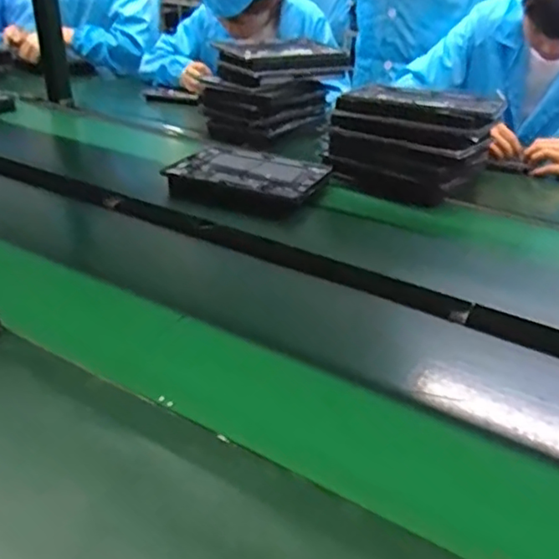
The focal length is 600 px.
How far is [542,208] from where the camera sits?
3.848ft

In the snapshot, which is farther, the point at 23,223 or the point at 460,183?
the point at 23,223

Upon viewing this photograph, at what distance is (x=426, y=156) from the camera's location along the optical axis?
3.114ft

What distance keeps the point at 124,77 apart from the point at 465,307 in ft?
5.008

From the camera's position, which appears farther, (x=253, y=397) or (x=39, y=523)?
(x=253, y=397)

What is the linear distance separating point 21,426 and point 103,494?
107 mm

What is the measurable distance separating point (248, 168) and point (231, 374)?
1.649 ft

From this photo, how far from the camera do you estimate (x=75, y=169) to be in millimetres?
1421

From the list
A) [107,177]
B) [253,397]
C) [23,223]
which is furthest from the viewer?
[107,177]

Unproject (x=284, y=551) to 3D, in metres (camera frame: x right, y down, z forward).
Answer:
(0.004, 0.201, 0.443)

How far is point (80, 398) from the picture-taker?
0.554 meters

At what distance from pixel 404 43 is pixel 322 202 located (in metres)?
0.838

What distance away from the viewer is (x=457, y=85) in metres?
1.287

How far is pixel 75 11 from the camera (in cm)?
170.9

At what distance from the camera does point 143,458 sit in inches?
20.16

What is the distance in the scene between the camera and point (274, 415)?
0.600m

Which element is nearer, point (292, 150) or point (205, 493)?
point (205, 493)

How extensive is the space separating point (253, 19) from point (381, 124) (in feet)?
2.140

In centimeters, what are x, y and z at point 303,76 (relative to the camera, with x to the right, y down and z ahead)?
(4.9, -41.4, 122.3)

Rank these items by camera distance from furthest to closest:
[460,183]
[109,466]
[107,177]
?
[107,177] > [460,183] > [109,466]

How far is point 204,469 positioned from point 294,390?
0.139 meters

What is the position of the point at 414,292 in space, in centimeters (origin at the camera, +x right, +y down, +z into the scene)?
(16.9, 1.6, 75.0)

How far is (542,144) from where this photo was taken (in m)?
1.105
